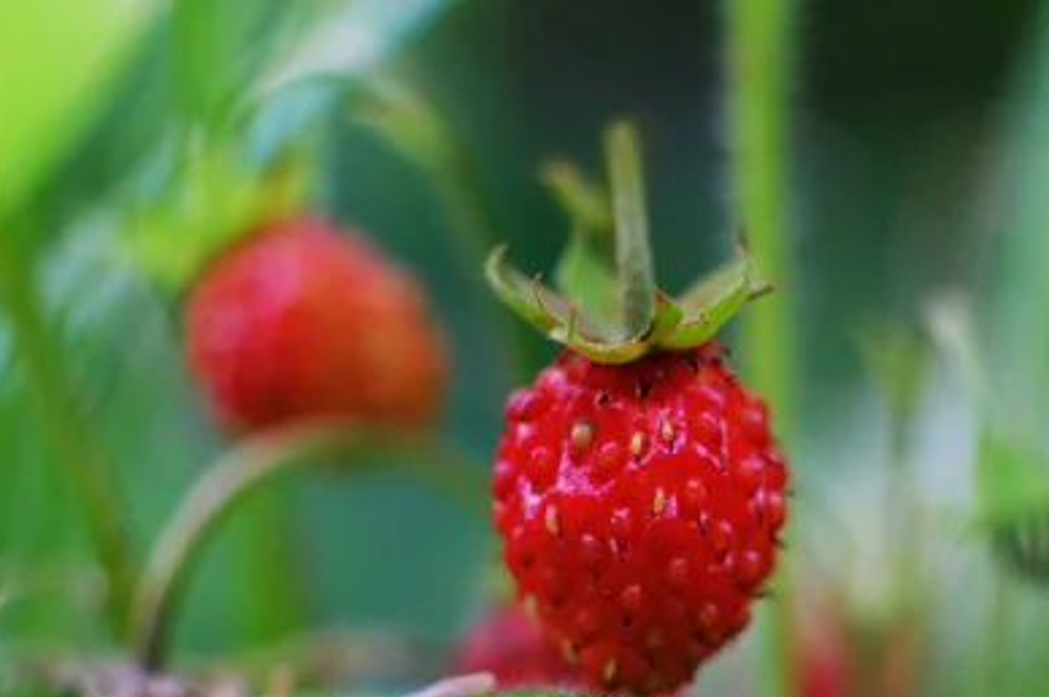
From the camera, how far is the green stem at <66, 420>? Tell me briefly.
Measured from the camera, the green stem at <66, 420> is 16.9 centimetres away.
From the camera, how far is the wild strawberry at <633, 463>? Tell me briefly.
Measured from the camera, the wild strawberry at <633, 463> is 12.5 centimetres away.
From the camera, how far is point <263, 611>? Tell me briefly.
Measured from the camera, point <263, 611> is 19.9 centimetres away.
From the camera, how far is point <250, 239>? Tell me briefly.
Measured from the camera, point <250, 239> is 18.4 centimetres away.
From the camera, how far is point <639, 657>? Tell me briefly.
Measured from the camera, point <639, 657> is 12.6 centimetres away.
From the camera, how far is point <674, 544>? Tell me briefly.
Measured from the camera, point <674, 544> is 12.5 centimetres away.
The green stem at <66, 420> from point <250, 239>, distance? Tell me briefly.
The straight-line distance between the green stem at <66, 420> and point <250, 239> is 2.1 centimetres.
